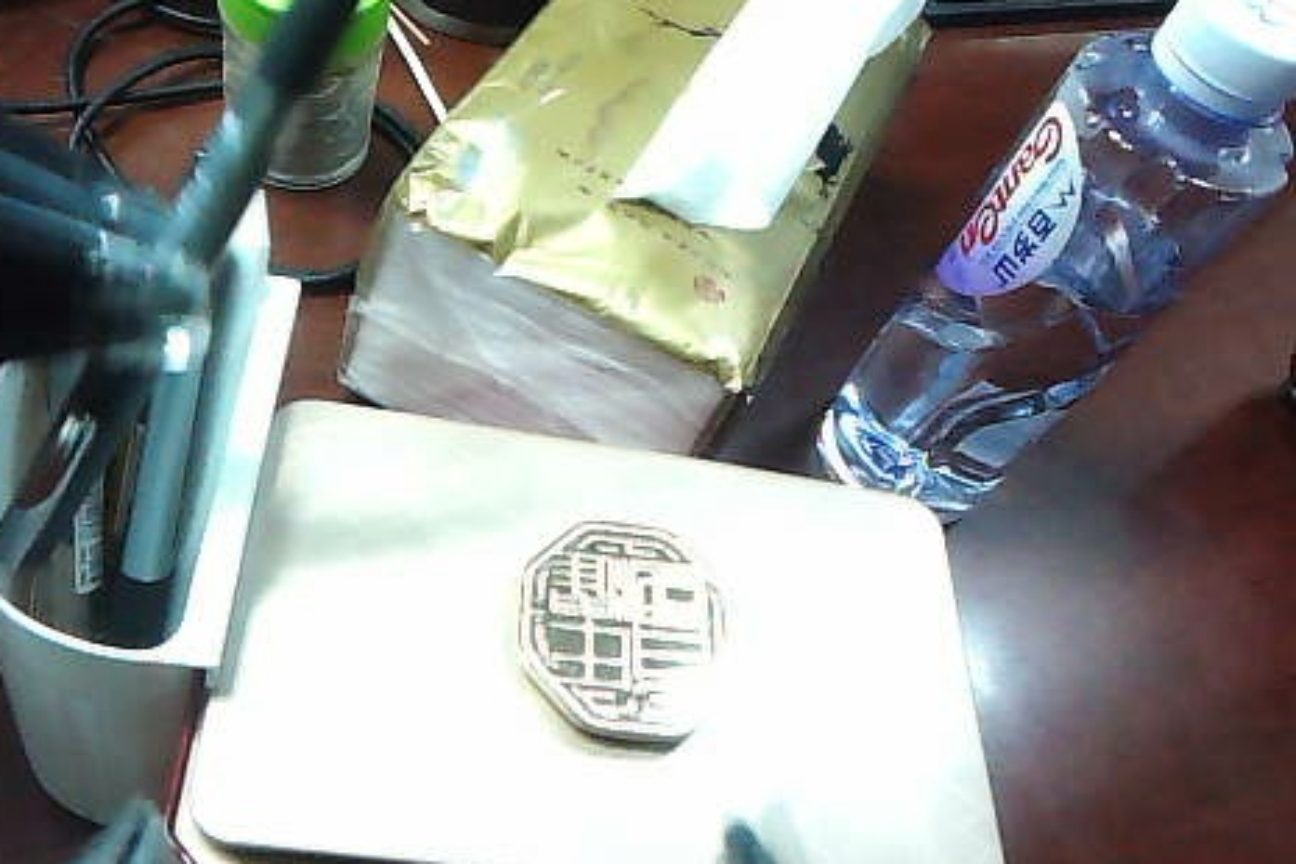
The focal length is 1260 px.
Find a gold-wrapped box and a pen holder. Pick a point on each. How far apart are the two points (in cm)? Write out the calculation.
Gold-wrapped box: pixel (528, 299), depth ≈ 31.6 cm
Pen holder: pixel (101, 714), depth ≈ 23.7 cm
Gap across the image ≈ 11.2 cm
Depth gap = 31.6 - 23.7 = 7.9 cm
Straight-line distance = √(gap across the image² + depth gap²) = √(11.2² + 7.9²) = 13.7 cm
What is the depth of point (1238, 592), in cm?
41.5
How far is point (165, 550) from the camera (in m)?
0.26
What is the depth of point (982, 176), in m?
0.52
